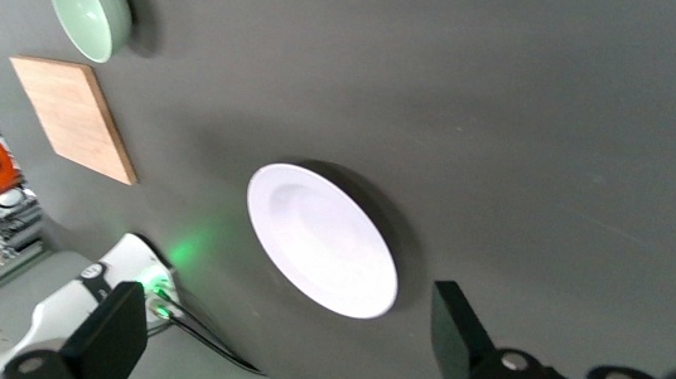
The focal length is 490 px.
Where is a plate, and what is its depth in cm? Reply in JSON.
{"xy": [314, 231], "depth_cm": 61.6}
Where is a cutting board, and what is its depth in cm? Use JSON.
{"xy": [64, 95], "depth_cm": 93.2}
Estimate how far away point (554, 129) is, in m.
0.367
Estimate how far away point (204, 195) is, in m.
0.780
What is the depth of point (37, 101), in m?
1.055
